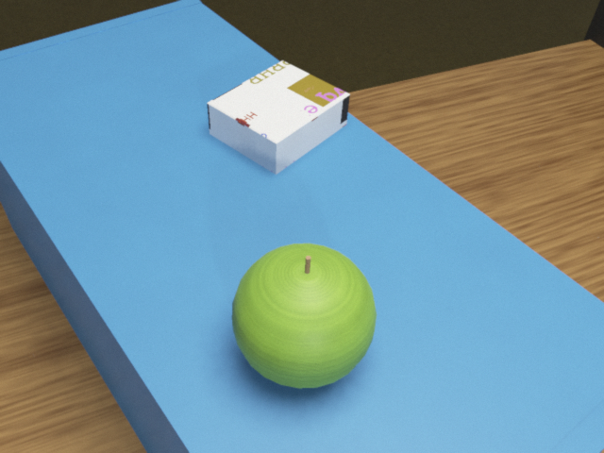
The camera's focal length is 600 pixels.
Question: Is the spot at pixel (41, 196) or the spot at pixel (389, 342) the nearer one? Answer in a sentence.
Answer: The nearer to the camera, of the spot at pixel (41, 196) and the spot at pixel (389, 342), is the spot at pixel (389, 342).

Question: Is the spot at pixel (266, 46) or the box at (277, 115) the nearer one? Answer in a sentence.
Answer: The nearer to the camera, of the spot at pixel (266, 46) and the box at (277, 115), is the box at (277, 115).

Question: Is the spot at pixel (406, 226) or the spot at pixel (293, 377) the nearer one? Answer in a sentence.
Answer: The nearer to the camera, of the spot at pixel (406, 226) and the spot at pixel (293, 377), is the spot at pixel (293, 377).

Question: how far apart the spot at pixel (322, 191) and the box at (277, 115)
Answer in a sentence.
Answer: The straight-line distance between the spot at pixel (322, 191) and the box at (277, 115) is 64 millimeters.

